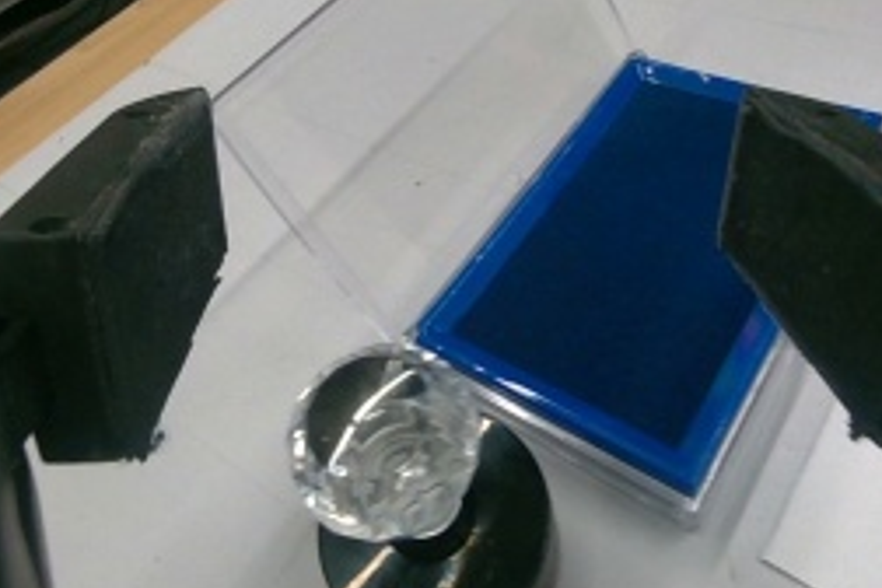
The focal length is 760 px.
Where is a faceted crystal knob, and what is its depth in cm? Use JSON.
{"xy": [386, 428], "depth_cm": 12.9}
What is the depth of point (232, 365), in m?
0.238
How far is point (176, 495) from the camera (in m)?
0.211
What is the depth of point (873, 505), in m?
0.171
